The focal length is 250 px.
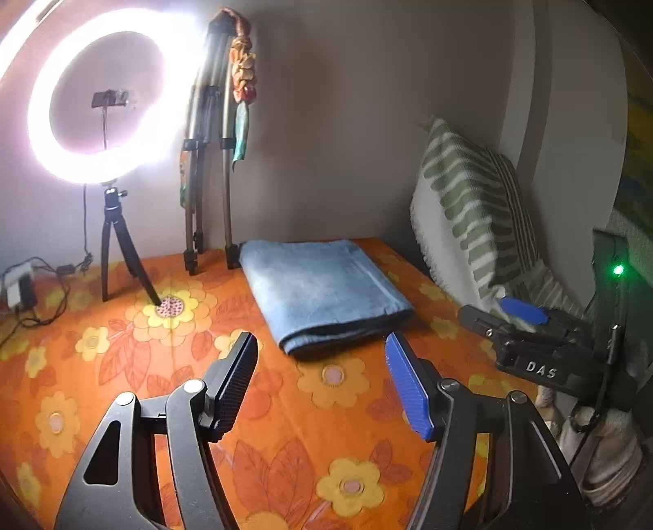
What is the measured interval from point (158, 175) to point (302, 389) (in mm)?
449

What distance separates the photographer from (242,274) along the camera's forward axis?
47.9cm

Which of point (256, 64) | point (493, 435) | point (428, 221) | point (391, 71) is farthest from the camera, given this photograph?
point (428, 221)

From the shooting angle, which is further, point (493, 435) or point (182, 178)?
point (182, 178)

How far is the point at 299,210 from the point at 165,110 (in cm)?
37.0

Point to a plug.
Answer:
[21,285]

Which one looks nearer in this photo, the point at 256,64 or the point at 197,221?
the point at 256,64

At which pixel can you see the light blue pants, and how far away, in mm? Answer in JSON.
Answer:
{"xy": [322, 285], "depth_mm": 428}

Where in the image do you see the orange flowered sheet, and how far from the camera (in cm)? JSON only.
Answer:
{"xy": [163, 367], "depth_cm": 28.5}

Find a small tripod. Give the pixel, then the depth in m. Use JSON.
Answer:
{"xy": [112, 213], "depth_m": 0.266}

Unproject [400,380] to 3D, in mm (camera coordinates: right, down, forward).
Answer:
(31, 43, 90)

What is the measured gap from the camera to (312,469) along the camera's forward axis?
0.673ft

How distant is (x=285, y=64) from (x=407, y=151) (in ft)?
1.257

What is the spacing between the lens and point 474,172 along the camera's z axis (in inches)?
20.52

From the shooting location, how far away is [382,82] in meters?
0.435

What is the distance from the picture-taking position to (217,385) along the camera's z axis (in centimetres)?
7.5

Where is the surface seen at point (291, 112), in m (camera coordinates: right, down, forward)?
(-0.060, -0.311, 0.414)

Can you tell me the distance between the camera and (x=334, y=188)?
1.857 ft

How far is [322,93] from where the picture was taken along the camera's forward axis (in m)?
0.406

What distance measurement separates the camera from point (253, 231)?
55.3cm

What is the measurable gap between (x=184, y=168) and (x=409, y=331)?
0.477 m
